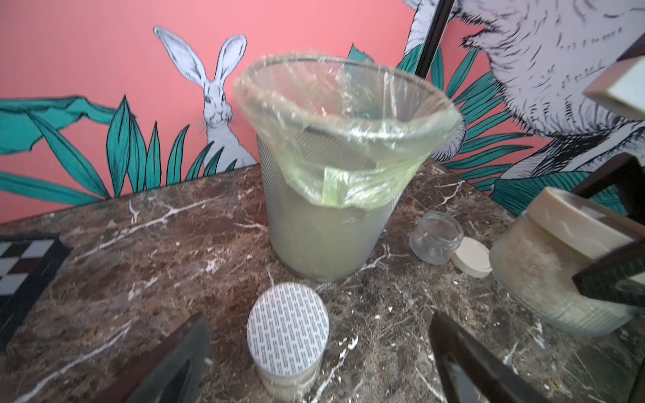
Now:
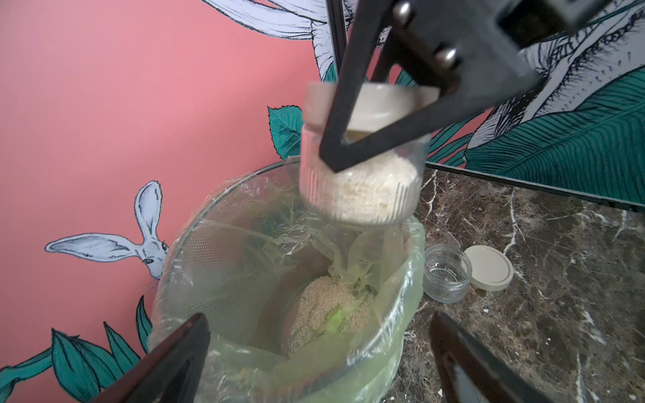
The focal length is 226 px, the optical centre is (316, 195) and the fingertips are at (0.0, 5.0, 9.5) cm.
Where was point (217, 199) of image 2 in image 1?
[298, 57]
